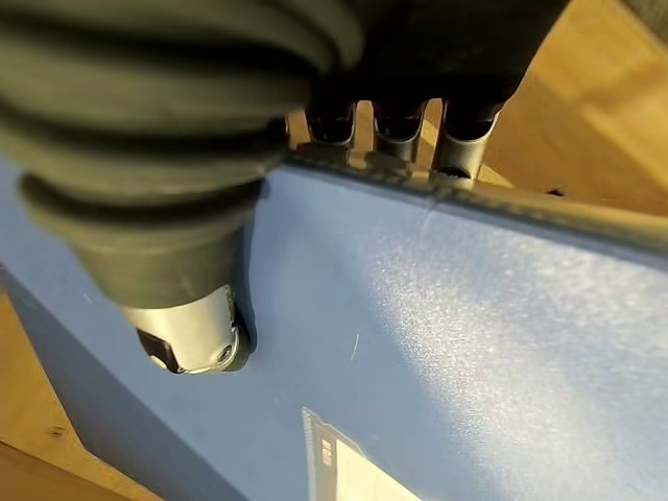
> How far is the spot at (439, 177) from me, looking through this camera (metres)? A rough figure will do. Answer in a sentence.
The estimated depth of the spot at (439, 177) from the camera is 0.07 metres.
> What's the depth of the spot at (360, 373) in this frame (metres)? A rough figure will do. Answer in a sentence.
From the look of it, the spot at (360, 373) is 0.09 metres from the camera.
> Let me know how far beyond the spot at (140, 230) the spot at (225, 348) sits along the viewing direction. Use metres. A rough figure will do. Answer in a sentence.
Depth-wise, the spot at (225, 348) exceeds the spot at (140, 230) by 0.04 metres.
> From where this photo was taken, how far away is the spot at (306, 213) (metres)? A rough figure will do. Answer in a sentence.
In camera coordinates, the spot at (306, 213) has a depth of 0.08 metres.
